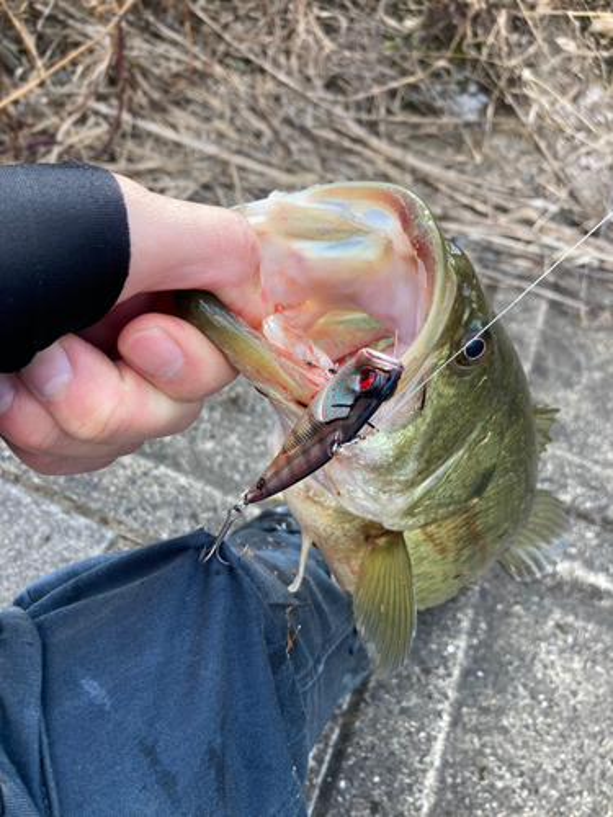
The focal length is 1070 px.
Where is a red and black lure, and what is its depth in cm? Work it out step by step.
Location: (324, 427)
Edge pixels: (201, 561), (391, 358)
Span in the image = √((391 − 201)² + (561 − 358)²) = 278 px
Physical span ≈ 8.5 cm
Distance = focal length × physical span / span in the image = 1070 × 8.5 / 278 = 32.7 cm
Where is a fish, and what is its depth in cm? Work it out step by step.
Location: (430, 422)
Edge pixels: (313, 191), (465, 589)
Span in the image = √((465 − 313)² + (589 − 191)²) = 426 px
Physical span ≈ 16.2 cm
Distance = focal length × physical span / span in the image = 1070 × 16.2 / 426 = 40.7 cm
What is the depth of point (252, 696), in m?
0.410
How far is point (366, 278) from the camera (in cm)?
39.0
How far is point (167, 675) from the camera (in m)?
0.399
